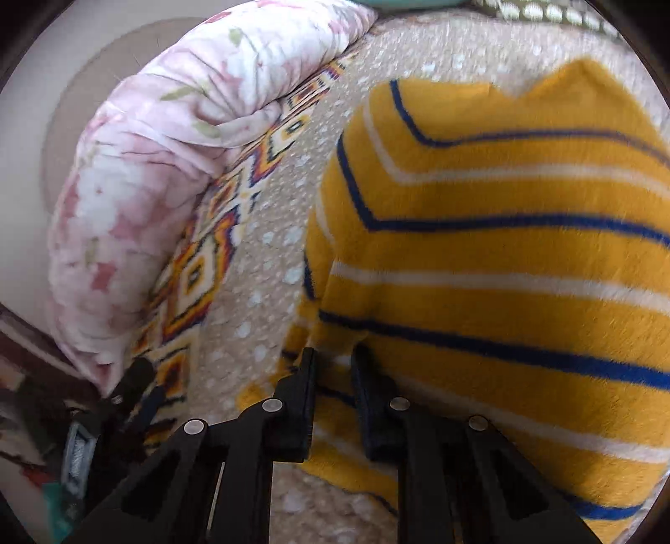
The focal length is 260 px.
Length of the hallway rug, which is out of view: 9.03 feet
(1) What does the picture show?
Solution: A robot gripper reaches toward a yellow striped knitted garment lying on a beige dotted cover, with pink floral fabric bunched up beside it.
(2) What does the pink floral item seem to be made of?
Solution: Soft fabric
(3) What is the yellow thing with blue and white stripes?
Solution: A knitted garment, probably a sweater
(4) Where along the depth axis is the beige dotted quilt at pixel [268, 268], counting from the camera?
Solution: Approximately 7.9 in.
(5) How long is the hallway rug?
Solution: The hallway rug is 9.03 feet long.
